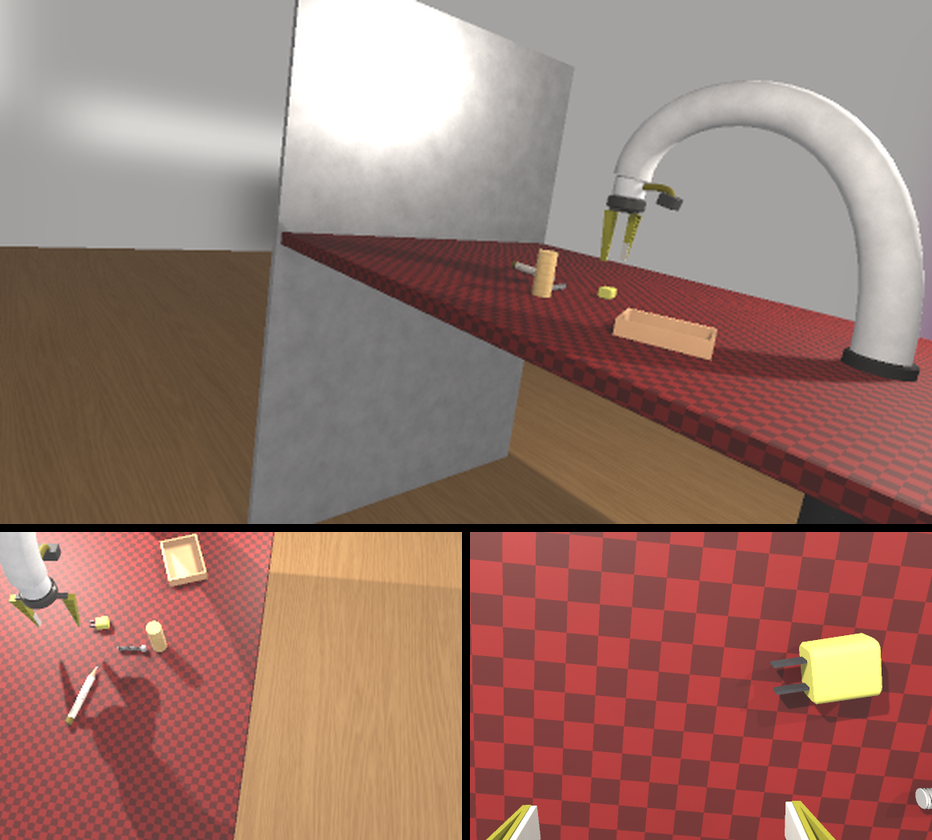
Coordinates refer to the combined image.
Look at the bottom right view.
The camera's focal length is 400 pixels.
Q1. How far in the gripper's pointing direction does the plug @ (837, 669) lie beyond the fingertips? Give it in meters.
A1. 0.044 m.

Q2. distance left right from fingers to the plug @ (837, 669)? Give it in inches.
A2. 2.9 in right.

